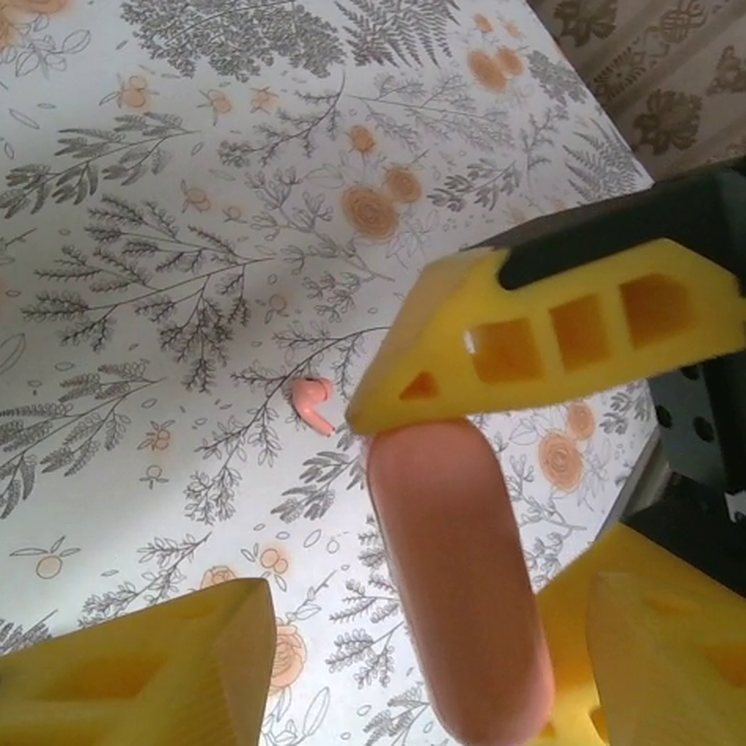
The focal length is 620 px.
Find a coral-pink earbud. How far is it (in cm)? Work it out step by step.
Location: (310, 392)
Endpoints: (311, 378), (313, 428)
Span in pixels = sqrt((313 - 311)^2 + (428 - 378)^2) = 50 px
Actual span: about 2.5 cm
Depth = focal length * actual span / span in pixels = 620 * 2.5 / 50 = 31.0 cm
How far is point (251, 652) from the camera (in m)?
0.085
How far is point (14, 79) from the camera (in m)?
0.285
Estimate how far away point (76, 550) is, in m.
0.238
